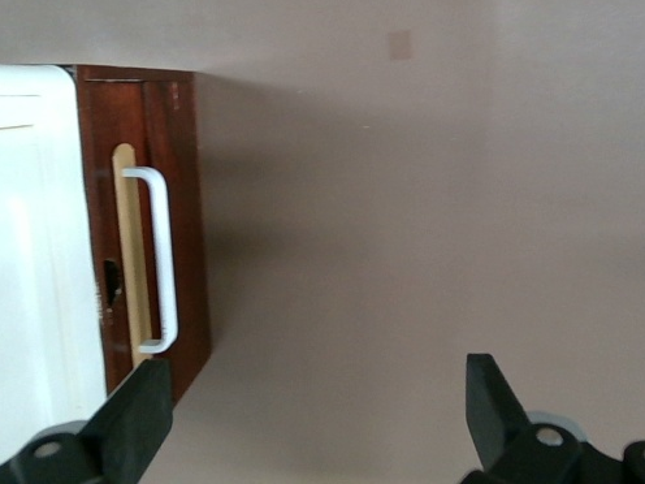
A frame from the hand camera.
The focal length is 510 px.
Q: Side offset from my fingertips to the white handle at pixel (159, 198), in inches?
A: 5.9 in left.
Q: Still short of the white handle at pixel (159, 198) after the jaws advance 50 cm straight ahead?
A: No.
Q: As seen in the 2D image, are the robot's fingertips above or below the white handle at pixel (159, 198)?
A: Below.
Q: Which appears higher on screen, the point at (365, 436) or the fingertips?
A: The fingertips.
